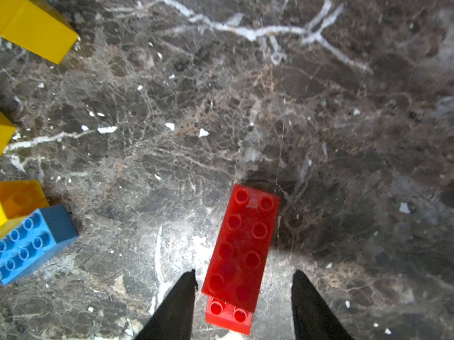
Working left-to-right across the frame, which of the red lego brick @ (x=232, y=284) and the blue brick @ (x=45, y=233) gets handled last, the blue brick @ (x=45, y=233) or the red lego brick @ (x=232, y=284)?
The red lego brick
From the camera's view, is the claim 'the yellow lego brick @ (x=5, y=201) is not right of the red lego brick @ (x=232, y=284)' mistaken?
No
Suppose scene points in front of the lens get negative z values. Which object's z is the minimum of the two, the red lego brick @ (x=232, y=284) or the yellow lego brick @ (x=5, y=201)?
The yellow lego brick
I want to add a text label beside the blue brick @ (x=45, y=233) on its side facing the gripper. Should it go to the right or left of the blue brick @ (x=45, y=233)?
Right
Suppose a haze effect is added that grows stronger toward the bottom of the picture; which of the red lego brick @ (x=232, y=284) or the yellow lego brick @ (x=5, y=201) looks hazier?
The red lego brick
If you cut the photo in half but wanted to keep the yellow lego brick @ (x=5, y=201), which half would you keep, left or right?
Left
